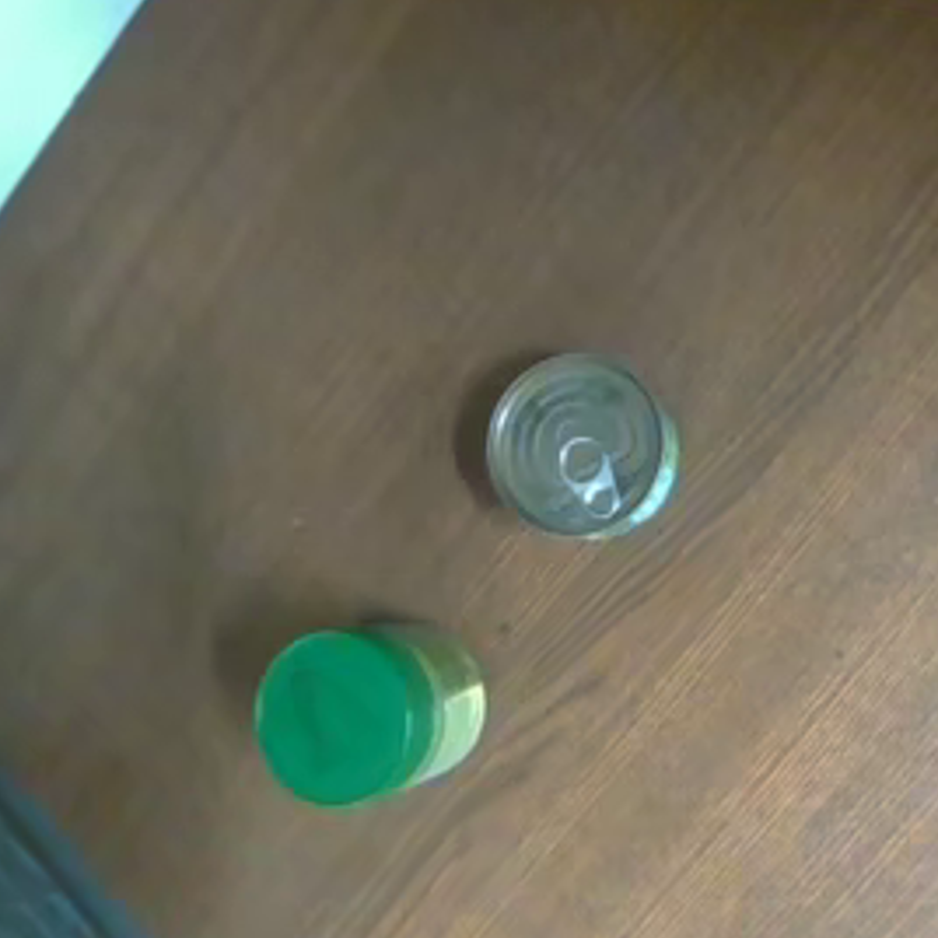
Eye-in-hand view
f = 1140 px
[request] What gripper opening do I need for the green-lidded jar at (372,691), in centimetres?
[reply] 6.1 cm.
